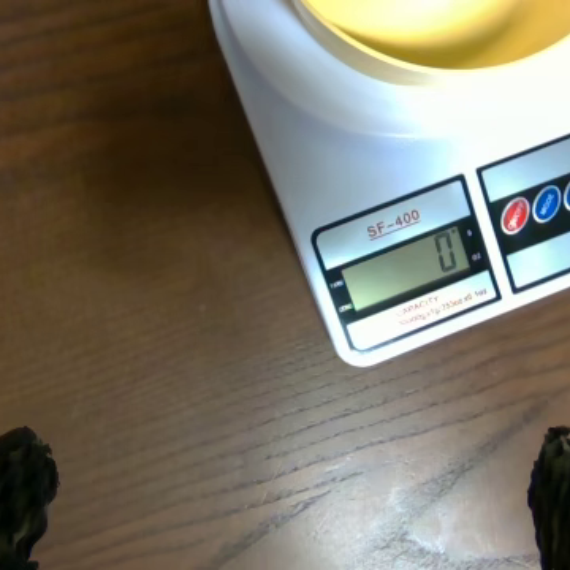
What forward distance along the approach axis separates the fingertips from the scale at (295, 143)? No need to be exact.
14 centimetres
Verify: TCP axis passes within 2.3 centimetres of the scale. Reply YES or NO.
NO
